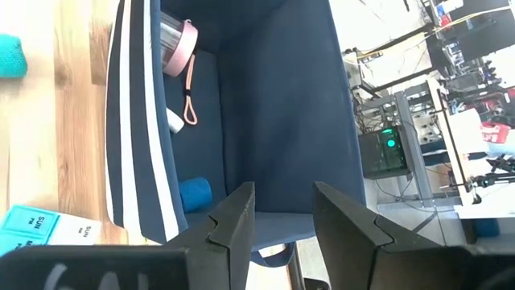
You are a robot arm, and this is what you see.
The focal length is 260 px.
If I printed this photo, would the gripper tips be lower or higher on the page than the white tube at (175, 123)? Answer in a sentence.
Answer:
In the photo, the gripper tips appear lower than the white tube at (175, 123).
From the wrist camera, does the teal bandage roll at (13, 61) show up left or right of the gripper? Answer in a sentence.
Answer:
To bring the tool in line with the teal bandage roll at (13, 61), nudge it left.
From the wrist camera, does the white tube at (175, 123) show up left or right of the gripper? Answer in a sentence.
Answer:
To bring the tool in line with the white tube at (175, 123), nudge it left.
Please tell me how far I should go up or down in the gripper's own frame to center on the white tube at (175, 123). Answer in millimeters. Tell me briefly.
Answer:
You'd move 63 millimeters down.
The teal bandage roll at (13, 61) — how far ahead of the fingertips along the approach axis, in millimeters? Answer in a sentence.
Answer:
Looking down the gripper's axis, the fingertips are behind the teal bandage roll at (13, 61) by 215 millimeters.
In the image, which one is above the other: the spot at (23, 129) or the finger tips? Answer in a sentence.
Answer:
The spot at (23, 129) appears above the finger tips in the image.
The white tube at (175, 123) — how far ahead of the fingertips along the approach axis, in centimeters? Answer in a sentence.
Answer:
Along the gripper's pointing direction, the white tube at (175, 123) lies ahead of the fingertips by 33.3 centimeters.
